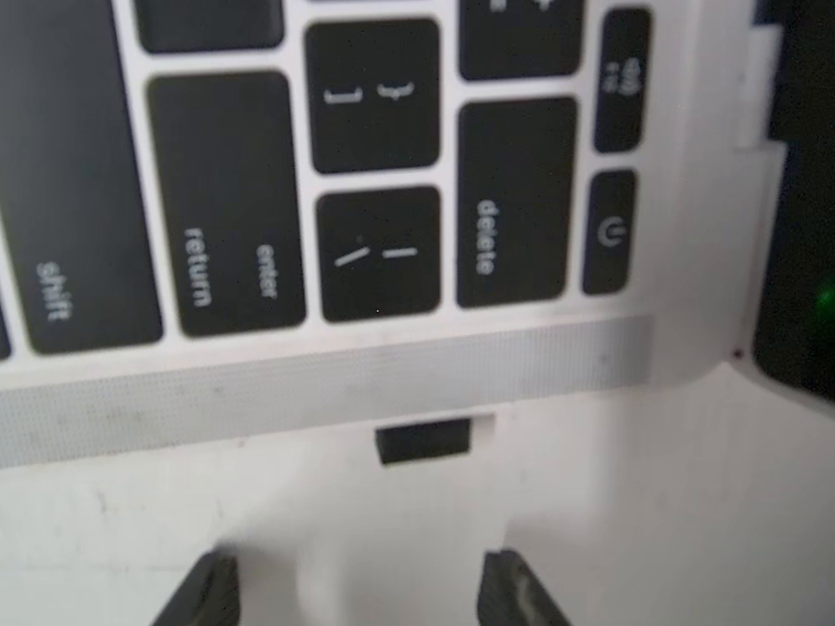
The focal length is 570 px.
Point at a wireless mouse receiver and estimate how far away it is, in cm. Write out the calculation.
Position in the image: (421, 441)
Endpoints: (377, 448), (471, 434)
Size in pixels = sqrt((471 - 377)**2 + (448 - 434)**2) = 95 px
Actual size ~ 1.5 cm
Distance from the camera = focal length * actual size / size in pixels = 570 * 1.5 / 95 = 9.0 cm
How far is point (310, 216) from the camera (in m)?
0.074
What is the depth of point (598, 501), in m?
0.099
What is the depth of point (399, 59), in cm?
7.0
